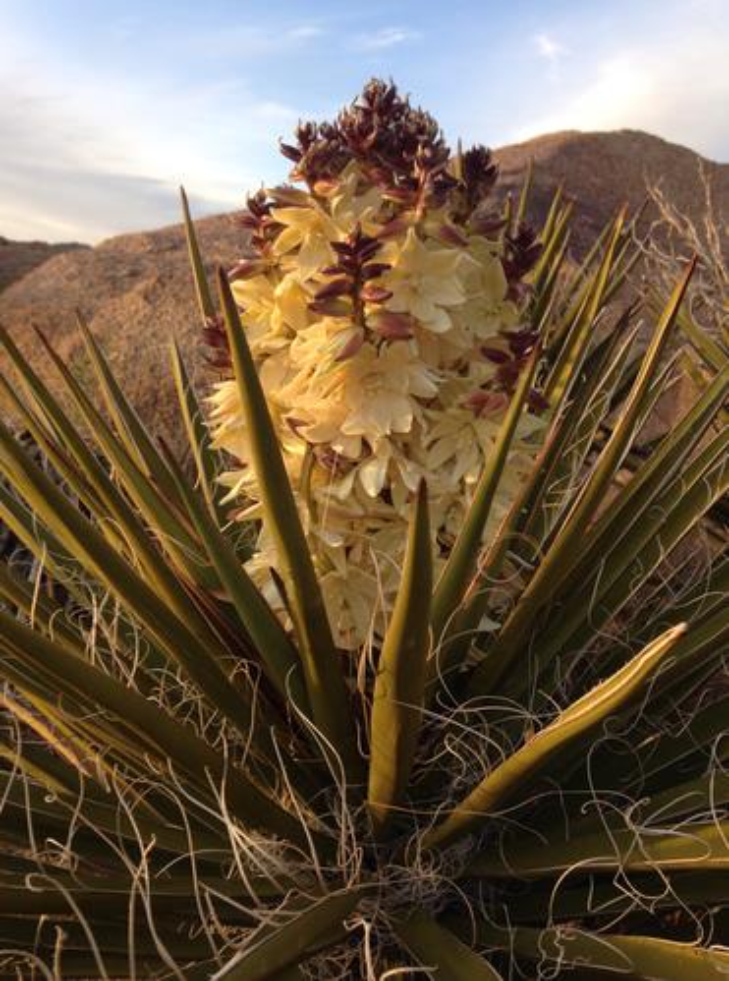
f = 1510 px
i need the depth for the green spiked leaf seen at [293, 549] 3.8 feet.
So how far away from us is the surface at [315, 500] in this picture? 4.2 feet.
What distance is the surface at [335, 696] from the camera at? 4.1 feet.
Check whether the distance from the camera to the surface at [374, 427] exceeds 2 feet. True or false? True.
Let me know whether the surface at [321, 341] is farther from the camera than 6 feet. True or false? False.
